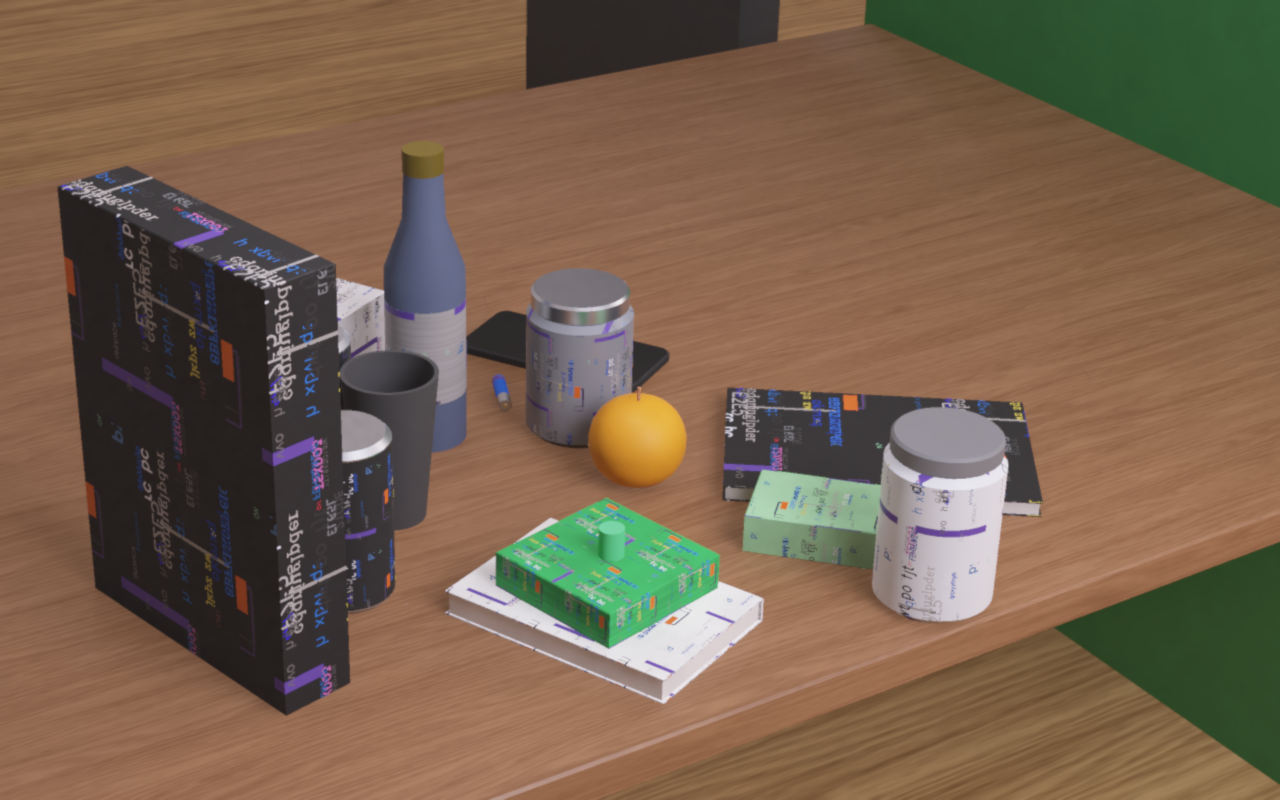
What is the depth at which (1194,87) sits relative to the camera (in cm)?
224.1

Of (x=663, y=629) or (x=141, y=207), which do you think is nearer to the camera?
(x=141, y=207)

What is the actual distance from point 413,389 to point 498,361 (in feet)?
0.964

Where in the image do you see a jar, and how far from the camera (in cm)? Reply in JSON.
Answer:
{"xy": [576, 351], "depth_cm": 167.7}

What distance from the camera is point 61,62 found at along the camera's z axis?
13.827 ft

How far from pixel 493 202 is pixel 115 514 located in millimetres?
740

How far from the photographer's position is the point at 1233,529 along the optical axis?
1.646m

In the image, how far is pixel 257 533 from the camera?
1360 millimetres

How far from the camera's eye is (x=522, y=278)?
78.34 inches

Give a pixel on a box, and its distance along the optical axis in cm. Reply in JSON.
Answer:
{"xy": [601, 587], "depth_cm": 146.4}

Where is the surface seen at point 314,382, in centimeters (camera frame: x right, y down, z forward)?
(-18.9, -1.0, 132.5)

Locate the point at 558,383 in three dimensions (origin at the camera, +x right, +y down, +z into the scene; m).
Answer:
(-0.060, -0.012, 1.692)

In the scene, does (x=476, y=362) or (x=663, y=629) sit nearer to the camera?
(x=663, y=629)

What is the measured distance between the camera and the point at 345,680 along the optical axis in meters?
1.435

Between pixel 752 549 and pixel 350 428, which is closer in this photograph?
pixel 350 428

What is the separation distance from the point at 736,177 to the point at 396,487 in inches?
28.83

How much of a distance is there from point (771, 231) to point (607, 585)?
70.3 cm

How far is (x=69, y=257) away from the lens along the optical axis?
1.411 meters

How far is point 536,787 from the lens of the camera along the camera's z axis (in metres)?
1.355
